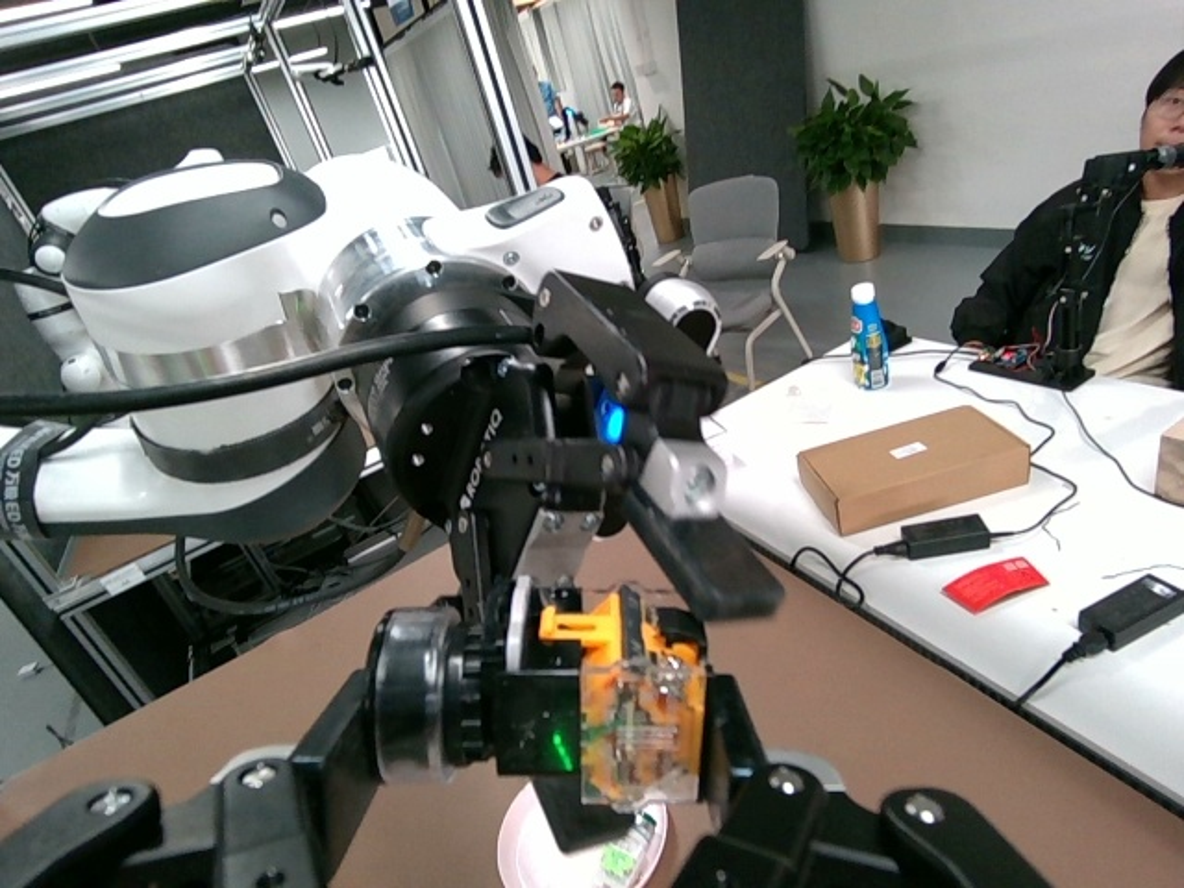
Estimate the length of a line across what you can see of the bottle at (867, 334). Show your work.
Real size ≈ 21.0 cm
Edge pixels: (865, 282), (871, 389)
Apparent size = √((871 - 865)² + (389 - 282)²) = 107 px
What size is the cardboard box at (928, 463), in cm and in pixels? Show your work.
Real size ≈ 30.5 cm
Edge pixels: (813, 496), (1018, 438)
Apparent size = √((1018 - 813)² + (496 - 438)²) = 213 px
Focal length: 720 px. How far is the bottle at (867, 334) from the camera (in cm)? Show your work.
Distance = focal length × real size / apparent size = 720 × 21.0 / 107 = 141.3 cm
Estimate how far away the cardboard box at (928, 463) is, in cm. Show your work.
Distance = focal length × real size / apparent size = 720 × 30.5 / 213 = 103.1 cm
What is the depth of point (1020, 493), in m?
1.039
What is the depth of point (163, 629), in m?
2.108
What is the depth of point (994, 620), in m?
0.853
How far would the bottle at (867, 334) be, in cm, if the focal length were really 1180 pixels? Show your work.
Distance = focal length × real size / apparent size = 1180 × 21.0 / 107 = 231.6 cm
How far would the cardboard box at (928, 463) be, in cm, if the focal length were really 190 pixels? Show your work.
Distance = focal length × real size / apparent size = 190 × 30.5 / 213 = 27.2 cm
